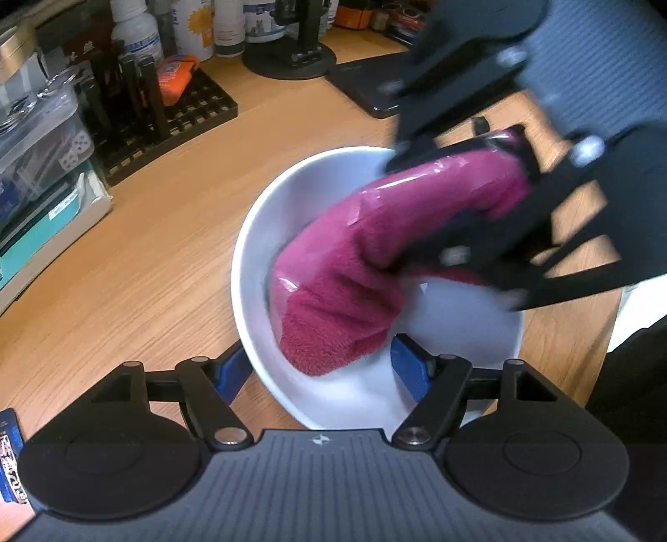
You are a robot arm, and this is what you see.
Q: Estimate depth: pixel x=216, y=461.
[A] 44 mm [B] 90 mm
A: A
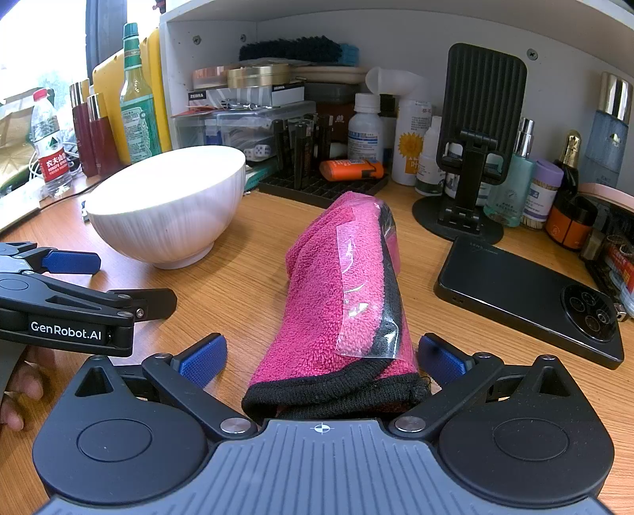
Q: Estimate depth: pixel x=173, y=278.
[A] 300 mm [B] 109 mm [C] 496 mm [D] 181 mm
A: D
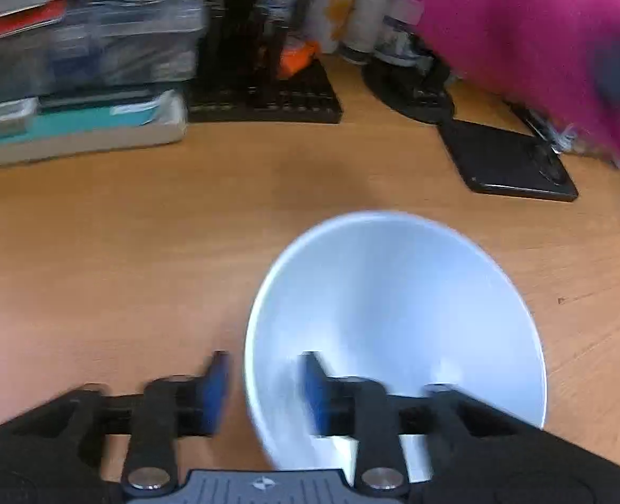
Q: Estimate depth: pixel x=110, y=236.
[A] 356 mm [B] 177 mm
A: B
